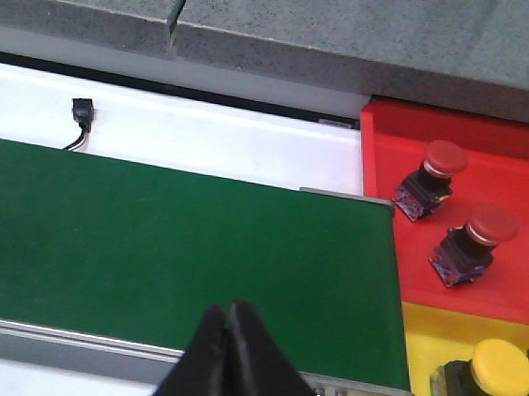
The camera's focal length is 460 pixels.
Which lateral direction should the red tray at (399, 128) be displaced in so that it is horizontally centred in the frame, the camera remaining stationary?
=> left
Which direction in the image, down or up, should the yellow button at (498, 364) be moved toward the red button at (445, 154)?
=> up
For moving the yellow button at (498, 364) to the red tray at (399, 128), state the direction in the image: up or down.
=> up
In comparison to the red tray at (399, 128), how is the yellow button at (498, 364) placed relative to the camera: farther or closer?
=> closer
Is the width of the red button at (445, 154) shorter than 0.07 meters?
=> yes
